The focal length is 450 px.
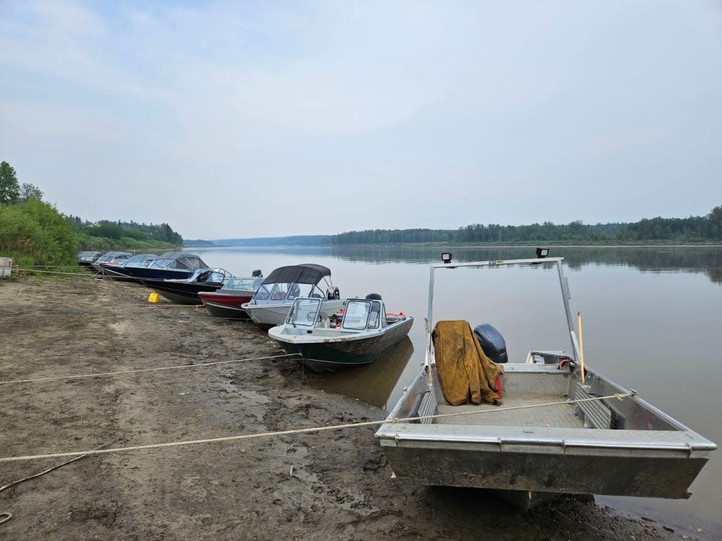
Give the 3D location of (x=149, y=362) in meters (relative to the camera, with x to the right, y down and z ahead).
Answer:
(-4.85, 2.11, 10.26)

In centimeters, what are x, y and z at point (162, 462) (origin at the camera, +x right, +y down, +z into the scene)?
(-238, 230, 536)

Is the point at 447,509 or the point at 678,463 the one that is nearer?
the point at 678,463

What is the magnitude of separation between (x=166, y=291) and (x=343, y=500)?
763 inches

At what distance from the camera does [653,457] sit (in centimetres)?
353

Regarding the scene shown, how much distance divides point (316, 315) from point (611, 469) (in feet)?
29.6

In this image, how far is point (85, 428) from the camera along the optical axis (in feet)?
20.1

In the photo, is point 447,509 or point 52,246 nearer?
point 447,509

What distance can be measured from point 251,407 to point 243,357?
418cm

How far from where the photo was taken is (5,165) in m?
60.5

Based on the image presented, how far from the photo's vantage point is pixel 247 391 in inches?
348

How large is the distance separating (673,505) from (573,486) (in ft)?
11.1

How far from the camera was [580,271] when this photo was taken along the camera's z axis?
4375cm

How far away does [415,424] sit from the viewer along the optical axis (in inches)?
169

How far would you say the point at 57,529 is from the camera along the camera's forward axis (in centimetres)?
393

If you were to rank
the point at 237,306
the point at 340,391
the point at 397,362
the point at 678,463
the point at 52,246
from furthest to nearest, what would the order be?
the point at 52,246 → the point at 237,306 → the point at 397,362 → the point at 340,391 → the point at 678,463

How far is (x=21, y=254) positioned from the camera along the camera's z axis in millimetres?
23523

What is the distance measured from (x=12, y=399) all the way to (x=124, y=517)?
411 cm

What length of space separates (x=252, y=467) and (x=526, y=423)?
366 centimetres

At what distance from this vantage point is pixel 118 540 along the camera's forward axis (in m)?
3.88

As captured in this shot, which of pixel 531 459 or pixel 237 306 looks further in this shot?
pixel 237 306

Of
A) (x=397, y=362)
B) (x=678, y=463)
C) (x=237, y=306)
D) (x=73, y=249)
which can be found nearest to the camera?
(x=678, y=463)

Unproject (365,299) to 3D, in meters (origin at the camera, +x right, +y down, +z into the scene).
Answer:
(0.11, 0.80, 12.12)
